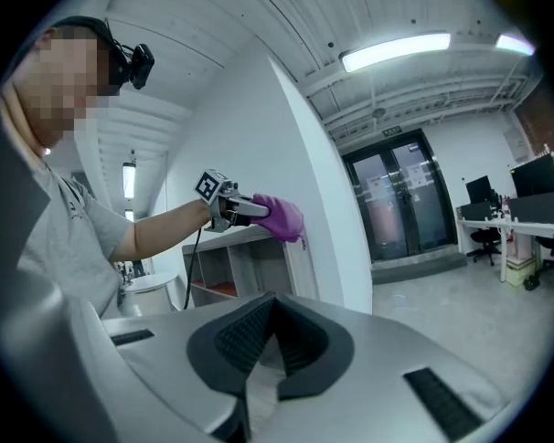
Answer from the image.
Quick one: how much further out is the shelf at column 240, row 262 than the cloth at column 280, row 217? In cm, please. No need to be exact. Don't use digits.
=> Nineteen centimetres
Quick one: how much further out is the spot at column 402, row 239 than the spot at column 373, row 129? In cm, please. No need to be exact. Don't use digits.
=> Thirty centimetres
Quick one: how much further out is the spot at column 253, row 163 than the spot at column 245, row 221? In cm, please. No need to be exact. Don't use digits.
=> Twenty-four centimetres
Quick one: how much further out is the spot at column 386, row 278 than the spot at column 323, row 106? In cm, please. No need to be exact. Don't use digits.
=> Fifty-three centimetres
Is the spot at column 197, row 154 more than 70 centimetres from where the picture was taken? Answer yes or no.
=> Yes
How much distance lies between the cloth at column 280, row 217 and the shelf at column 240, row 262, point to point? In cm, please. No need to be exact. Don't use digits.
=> Thirty centimetres
